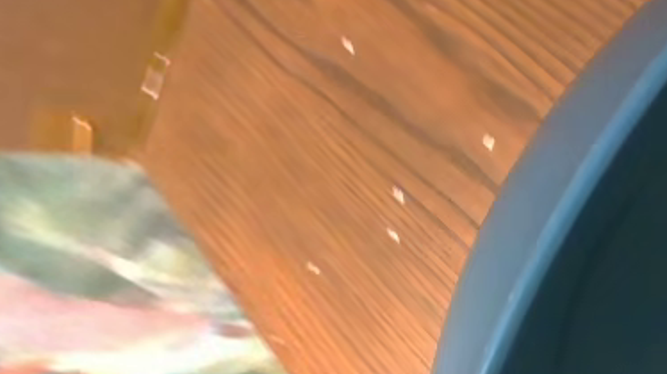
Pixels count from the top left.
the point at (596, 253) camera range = 9.7 centimetres.
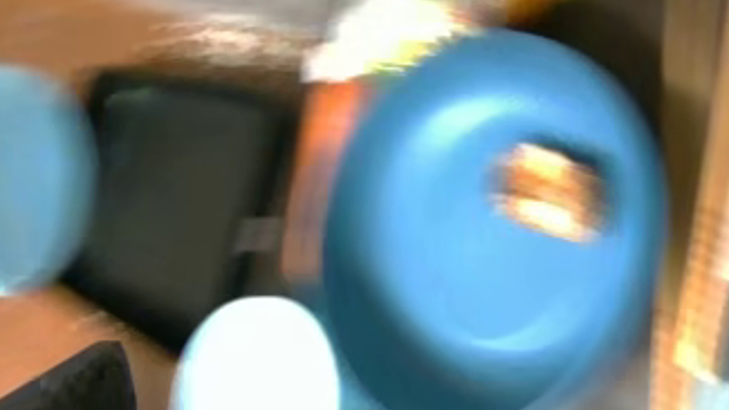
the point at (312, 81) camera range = 52.1 centimetres.
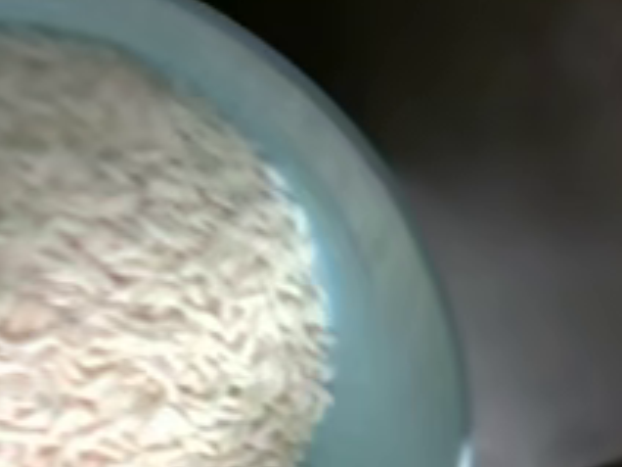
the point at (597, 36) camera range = 15.0 centimetres.
